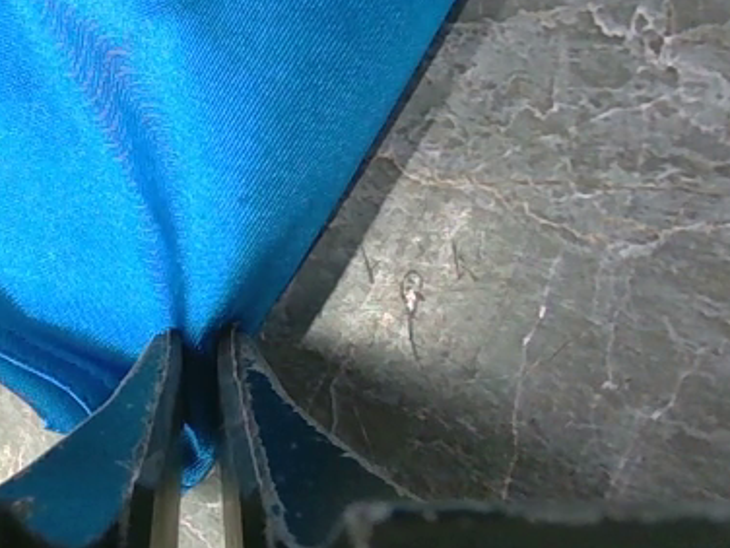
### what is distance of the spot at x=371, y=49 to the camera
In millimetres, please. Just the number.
135

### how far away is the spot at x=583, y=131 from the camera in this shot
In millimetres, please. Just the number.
128

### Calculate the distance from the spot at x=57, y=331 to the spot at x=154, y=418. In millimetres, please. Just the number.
68

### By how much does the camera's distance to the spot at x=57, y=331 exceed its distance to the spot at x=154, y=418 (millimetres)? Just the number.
58

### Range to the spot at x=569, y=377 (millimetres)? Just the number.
128

